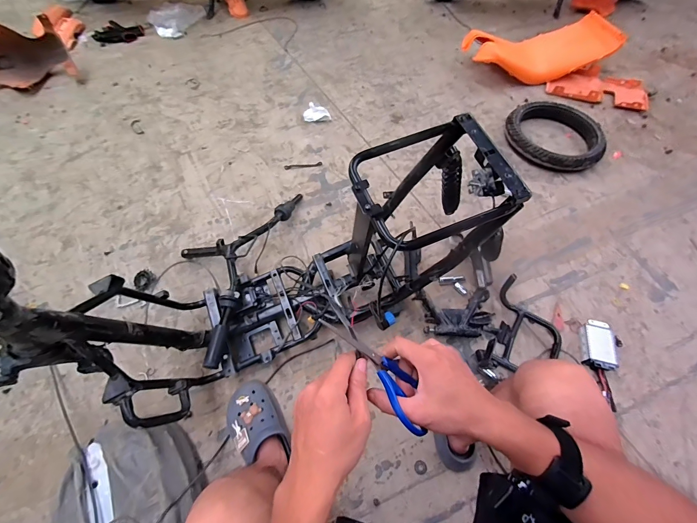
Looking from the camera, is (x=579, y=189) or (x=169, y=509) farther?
(x=579, y=189)

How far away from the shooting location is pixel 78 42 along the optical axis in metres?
1.564

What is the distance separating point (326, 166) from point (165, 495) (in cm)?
100.7

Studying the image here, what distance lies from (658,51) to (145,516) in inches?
106.09

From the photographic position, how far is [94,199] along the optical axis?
3.546 feet

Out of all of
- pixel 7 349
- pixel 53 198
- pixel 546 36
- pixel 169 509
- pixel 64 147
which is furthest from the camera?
pixel 546 36

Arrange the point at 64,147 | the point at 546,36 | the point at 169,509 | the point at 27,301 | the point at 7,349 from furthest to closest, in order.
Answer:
1. the point at 546,36
2. the point at 64,147
3. the point at 27,301
4. the point at 169,509
5. the point at 7,349

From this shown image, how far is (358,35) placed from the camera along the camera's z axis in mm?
1659

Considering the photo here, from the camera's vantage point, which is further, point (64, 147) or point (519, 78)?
point (519, 78)

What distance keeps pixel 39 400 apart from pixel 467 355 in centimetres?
103.5

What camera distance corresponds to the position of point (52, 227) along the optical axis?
101.2cm

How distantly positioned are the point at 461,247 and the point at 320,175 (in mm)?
669

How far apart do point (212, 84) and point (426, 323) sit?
136.1 centimetres

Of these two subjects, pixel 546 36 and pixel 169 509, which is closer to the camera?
pixel 169 509

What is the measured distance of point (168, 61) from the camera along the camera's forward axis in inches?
59.09

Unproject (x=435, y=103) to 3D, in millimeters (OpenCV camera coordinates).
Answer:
(374, -681, 1389)

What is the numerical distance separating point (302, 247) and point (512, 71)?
1.261 meters

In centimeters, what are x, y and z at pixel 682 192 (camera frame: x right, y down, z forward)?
(122.7, -25.3, 117.1)

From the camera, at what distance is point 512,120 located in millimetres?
1241

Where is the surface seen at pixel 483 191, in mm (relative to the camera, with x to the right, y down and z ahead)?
(259, -133, 616)

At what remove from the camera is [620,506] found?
0.281m

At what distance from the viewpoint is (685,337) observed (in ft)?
2.858

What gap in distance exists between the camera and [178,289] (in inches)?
36.40
